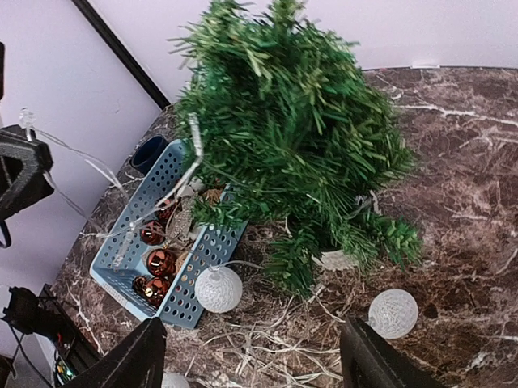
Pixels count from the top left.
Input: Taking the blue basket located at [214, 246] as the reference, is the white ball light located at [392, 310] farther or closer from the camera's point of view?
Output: closer
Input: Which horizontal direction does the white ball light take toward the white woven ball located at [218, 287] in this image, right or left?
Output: left
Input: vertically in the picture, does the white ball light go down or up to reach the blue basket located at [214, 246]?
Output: up
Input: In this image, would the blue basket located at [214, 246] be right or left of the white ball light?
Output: left
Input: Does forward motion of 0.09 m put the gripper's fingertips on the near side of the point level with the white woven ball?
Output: yep
